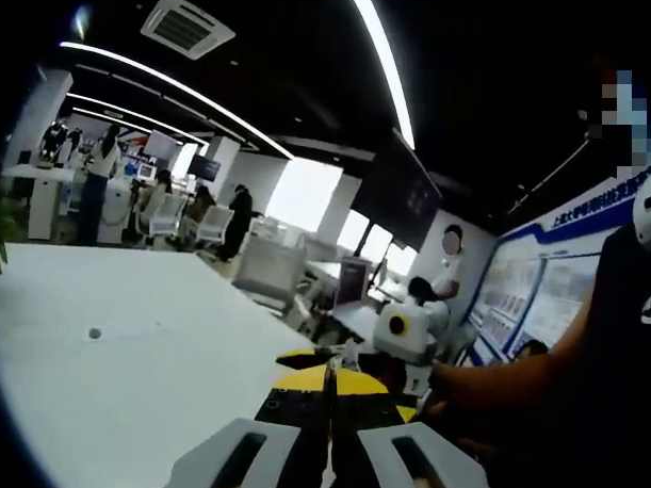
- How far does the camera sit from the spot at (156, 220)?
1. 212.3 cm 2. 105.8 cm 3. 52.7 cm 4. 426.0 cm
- 1. 212.3 cm
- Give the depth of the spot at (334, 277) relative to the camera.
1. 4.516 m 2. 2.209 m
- 2. 2.209 m
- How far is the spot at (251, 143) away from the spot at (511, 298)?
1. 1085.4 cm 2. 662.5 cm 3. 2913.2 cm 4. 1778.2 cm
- 2. 662.5 cm
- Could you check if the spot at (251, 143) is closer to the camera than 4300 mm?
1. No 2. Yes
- 1. No
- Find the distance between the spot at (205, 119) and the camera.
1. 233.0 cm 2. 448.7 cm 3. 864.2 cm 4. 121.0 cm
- 2. 448.7 cm
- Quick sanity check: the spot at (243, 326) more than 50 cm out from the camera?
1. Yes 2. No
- 1. Yes
